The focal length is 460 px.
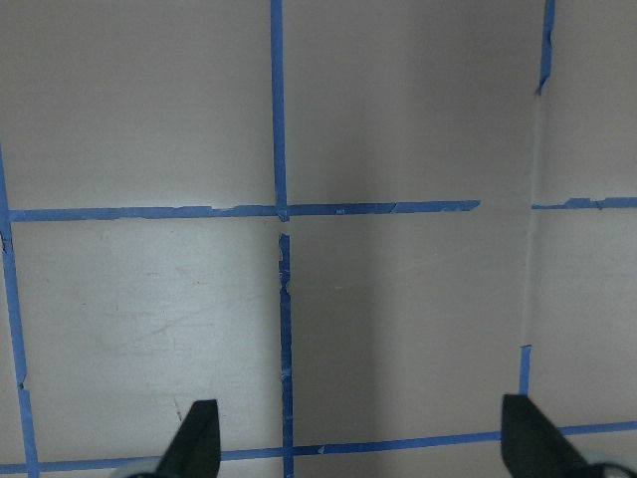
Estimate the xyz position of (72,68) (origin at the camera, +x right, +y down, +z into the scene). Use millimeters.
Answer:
(-209, -141, 382)

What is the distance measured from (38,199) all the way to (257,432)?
0.293m

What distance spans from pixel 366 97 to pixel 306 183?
0.094 metres

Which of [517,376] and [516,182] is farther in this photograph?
[517,376]

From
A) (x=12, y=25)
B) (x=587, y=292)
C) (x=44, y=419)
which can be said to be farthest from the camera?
(x=587, y=292)

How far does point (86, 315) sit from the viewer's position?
1.365 ft

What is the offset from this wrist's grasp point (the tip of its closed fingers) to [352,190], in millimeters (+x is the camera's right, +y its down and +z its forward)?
(16, -102, 261)

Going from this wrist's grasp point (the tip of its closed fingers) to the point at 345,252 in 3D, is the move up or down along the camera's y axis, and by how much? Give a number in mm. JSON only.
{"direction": "up", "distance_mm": 45}

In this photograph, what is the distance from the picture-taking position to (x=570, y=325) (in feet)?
1.531

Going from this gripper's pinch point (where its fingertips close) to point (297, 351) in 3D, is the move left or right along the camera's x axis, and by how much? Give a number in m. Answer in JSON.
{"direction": "left", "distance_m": 0.037}

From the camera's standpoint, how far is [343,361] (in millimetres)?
448

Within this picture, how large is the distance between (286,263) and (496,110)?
239 mm

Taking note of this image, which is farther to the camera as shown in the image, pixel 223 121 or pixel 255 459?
pixel 255 459

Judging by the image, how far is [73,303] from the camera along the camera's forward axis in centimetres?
41.3

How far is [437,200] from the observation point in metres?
0.431

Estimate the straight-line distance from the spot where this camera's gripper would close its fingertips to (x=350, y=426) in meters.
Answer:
0.327

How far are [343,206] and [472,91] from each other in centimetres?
15.7

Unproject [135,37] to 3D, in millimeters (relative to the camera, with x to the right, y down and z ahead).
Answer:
(-156, -167, 383)

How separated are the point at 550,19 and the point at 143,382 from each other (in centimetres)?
50.1

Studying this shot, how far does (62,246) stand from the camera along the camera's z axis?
0.404m

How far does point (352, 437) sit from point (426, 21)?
40.0cm

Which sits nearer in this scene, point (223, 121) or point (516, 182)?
point (223, 121)

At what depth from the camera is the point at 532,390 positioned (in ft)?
1.556

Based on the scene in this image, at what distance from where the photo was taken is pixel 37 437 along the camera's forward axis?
430 mm

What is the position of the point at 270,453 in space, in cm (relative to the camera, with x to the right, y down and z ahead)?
(-5.2, 21.3, 45.6)

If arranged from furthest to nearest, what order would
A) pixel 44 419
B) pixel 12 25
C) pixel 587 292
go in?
pixel 587 292 → pixel 44 419 → pixel 12 25

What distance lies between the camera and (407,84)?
411 millimetres
